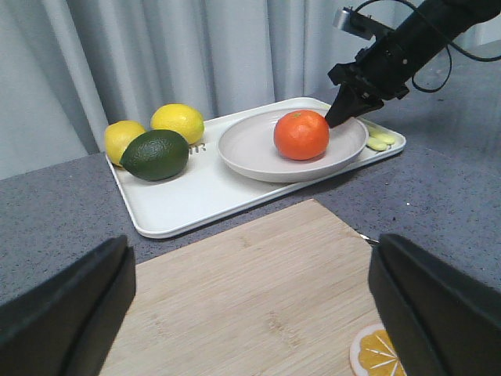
Q: Tell me if the orange near 301,132 is wider than 1 inch.
[a] No
[b] Yes
A: b
